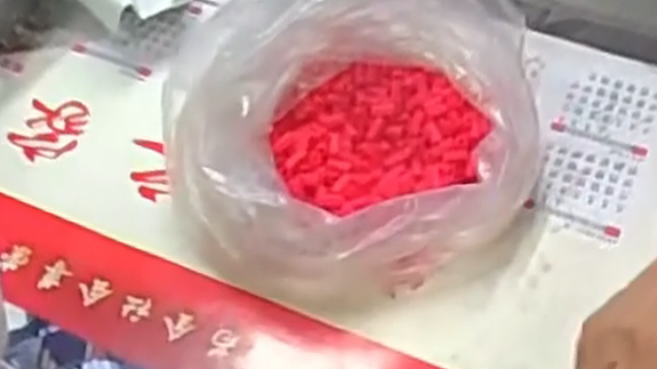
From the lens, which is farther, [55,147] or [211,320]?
[55,147]

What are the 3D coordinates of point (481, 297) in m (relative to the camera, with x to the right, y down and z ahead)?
(0.086, 0.064, 0.505)

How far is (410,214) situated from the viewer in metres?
0.480

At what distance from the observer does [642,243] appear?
1.741ft

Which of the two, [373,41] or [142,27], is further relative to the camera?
[142,27]

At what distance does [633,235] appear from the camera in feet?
1.755

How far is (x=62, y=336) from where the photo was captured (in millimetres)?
490

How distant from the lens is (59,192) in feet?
1.826

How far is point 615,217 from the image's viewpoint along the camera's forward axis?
54.4cm

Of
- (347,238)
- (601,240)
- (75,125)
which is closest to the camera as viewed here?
(347,238)

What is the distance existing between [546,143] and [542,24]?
0.110 m

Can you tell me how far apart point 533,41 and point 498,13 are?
3.7 cm

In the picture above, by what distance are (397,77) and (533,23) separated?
133 mm

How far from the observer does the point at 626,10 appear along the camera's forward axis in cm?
66.5

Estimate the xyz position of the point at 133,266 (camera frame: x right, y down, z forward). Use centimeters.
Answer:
(-11.4, 4.8, 52.4)

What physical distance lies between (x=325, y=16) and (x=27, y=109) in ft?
0.678

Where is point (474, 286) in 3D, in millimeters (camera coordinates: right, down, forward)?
(83, 58, 509)

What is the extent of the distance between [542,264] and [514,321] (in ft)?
0.147

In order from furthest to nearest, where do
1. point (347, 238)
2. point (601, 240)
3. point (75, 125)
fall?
point (75, 125)
point (601, 240)
point (347, 238)

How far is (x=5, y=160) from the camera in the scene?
57.5cm

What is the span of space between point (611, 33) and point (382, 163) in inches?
8.38

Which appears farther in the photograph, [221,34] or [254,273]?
[221,34]

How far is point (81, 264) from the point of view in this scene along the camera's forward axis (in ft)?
1.711
